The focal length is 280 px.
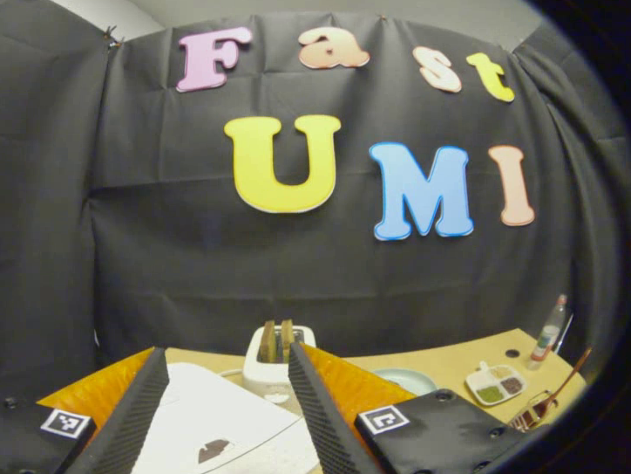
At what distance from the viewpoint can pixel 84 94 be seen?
647 mm

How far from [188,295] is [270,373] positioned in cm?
51.3

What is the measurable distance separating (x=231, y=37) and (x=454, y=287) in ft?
4.145

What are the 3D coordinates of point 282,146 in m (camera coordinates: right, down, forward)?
(-0.085, -0.306, 0.789)

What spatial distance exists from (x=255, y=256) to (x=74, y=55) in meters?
1.149

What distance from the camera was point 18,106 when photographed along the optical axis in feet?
1.202

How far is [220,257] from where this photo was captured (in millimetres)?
786

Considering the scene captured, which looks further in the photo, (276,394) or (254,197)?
(254,197)

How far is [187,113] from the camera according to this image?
2.535 ft

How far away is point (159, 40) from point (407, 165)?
3.694 ft

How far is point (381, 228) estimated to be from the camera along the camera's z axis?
0.792m

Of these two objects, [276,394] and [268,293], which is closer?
[276,394]

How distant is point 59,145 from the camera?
575 mm

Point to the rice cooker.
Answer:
[213, 451]

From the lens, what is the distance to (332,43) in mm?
780

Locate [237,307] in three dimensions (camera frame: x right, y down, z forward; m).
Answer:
(-0.227, 0.247, 0.799)

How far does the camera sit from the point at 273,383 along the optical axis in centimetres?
37.1

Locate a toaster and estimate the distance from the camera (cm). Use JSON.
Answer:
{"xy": [276, 357], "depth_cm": 44.8}
